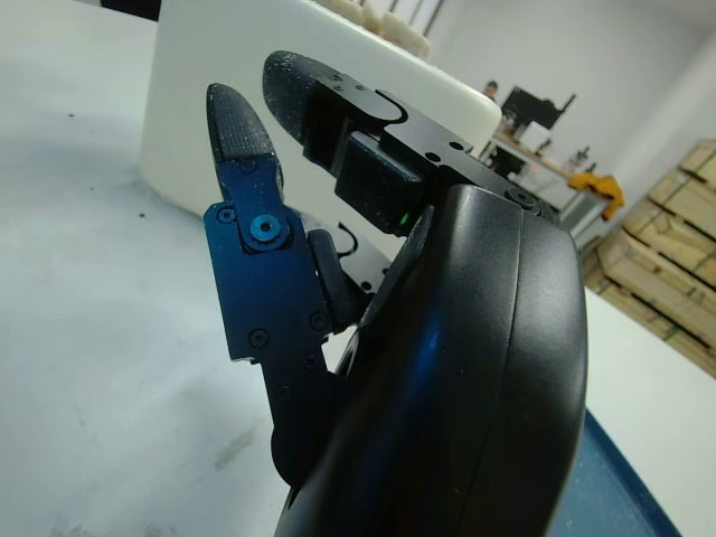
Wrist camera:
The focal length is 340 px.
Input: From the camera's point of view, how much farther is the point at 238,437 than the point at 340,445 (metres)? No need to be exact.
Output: The point at 238,437 sits 0.11 meters further back.
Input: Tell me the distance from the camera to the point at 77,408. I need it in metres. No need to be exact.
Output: Looks like 0.15 meters.
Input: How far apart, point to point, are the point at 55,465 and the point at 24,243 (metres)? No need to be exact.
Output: Somewhere around 0.14 meters.
